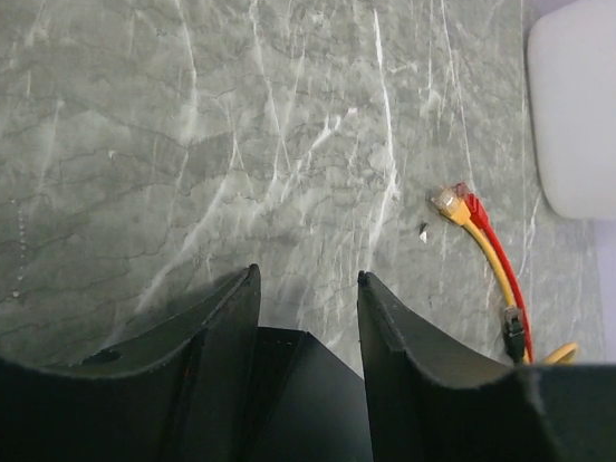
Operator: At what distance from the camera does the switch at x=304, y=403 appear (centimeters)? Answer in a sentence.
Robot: The depth of the switch at x=304, y=403 is 13.0 centimetres.
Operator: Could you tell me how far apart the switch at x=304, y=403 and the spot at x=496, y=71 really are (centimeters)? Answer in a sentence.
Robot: The spot at x=496, y=71 lies at a distance from the switch at x=304, y=403 of about 35.9 centimetres.
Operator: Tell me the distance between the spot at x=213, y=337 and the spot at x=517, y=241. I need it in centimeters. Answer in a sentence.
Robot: In the real scene, the spot at x=213, y=337 and the spot at x=517, y=241 are separated by 35.7 centimetres, point to point.
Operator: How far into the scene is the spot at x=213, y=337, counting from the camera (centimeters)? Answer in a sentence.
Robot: Judging by eye, the spot at x=213, y=337 is 9.1 centimetres from the camera.
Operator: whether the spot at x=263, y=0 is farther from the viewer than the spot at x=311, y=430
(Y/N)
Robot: Y.
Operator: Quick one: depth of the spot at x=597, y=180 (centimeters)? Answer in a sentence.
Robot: The estimated depth of the spot at x=597, y=180 from the camera is 41.4 centimetres.
